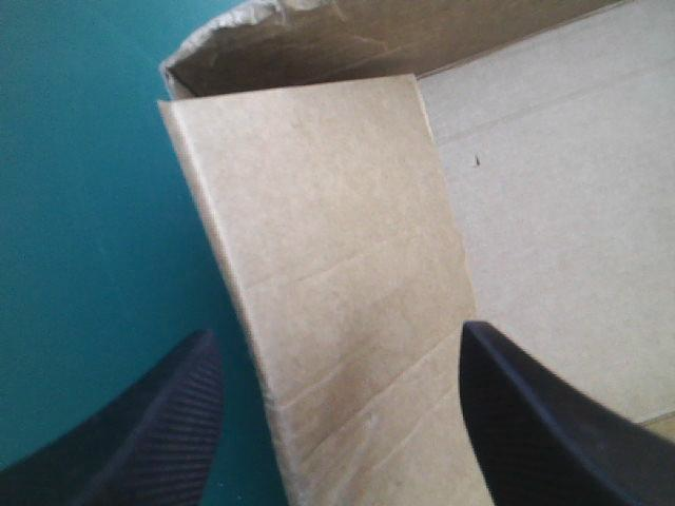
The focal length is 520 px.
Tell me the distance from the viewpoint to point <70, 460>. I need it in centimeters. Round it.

7

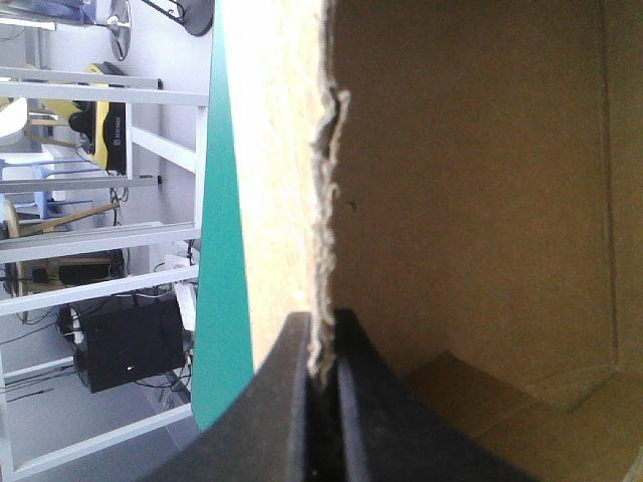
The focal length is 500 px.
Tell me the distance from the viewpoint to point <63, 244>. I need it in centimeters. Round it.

247

